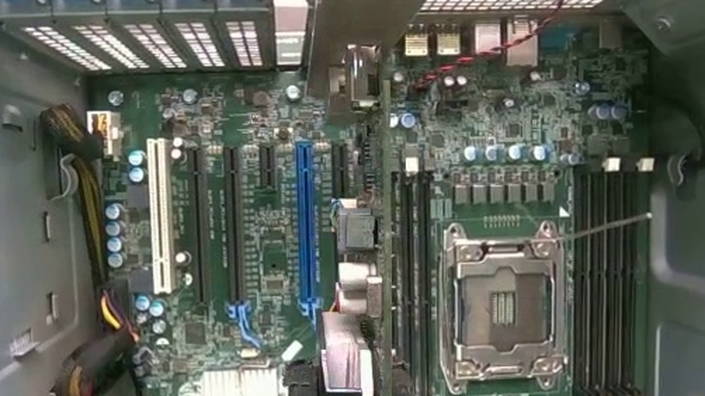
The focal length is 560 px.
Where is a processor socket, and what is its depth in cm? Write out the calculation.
Position in the image: (502, 312)
Opposite edges: (499, 240), (503, 378)
Apparent span = √((503 - 499)² + (378 - 240)²) = 138 px
Physical span ≈ 8.2 cm
Distance = focal length · physical span / apparent span = 560 · 8.2 / 138 = 33.3 cm
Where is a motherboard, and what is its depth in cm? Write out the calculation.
Position in the image: (246, 190)
Opposite edges: (106, 235), (644, 244)
Apparent span = √((644 - 106)² + (244 - 235)²) = 538 px
Physical span ≈ 31.5 cm
Distance = focal length · physical span / apparent span = 560 · 31.5 / 538 = 32.8 cm
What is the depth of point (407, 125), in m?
0.312
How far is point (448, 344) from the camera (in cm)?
32.4
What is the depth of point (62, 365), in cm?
25.6
